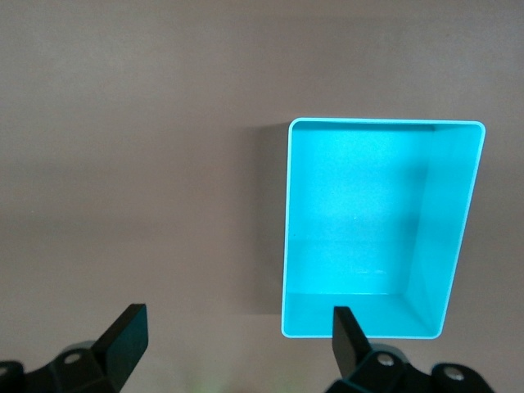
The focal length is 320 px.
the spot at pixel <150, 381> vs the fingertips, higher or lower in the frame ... lower
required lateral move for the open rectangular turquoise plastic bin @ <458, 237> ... right
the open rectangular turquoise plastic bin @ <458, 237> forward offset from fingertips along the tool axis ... 25.5 centimeters
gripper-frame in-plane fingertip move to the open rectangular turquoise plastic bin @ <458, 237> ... right by 27.5 centimeters and down by 2.3 centimeters
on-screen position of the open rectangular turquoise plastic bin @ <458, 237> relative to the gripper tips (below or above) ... above
